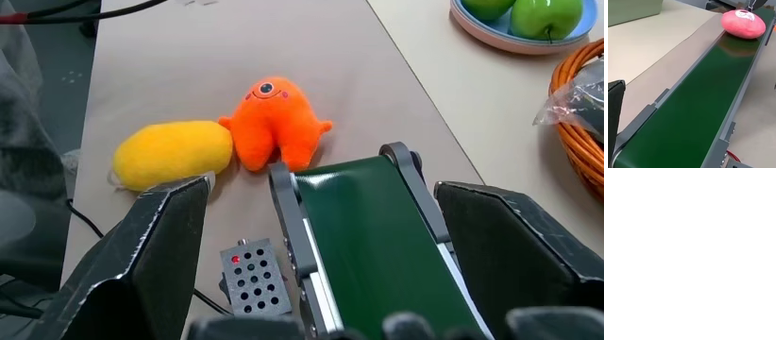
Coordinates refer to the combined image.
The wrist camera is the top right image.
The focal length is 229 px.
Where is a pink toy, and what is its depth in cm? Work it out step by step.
Pixel: (743, 23)
Opposite edges: (722, 16), (764, 32)
Apparent span = sqrt((764 - 722)^2 + (32 - 16)^2) = 45 px
Actual span: about 9.2 cm
Depth = focal length * actual span / apparent span = 229 * 9.2 / 45 = 46.8 cm
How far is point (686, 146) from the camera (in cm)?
23.9
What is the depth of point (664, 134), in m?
0.247
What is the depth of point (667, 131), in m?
0.251
